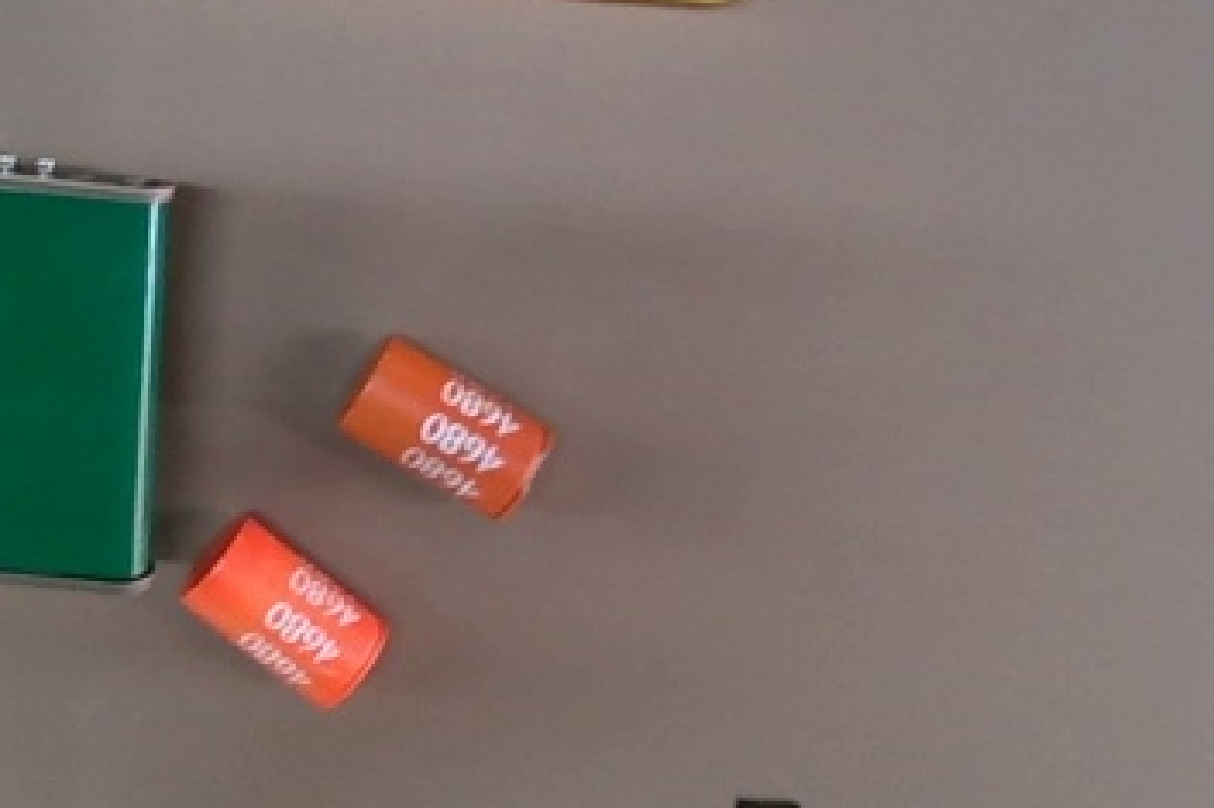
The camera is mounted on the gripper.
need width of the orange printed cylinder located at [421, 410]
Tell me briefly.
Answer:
The orange printed cylinder located at [421, 410]: about 1.7 inches.
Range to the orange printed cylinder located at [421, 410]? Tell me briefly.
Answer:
About 21.4 inches from the camera.
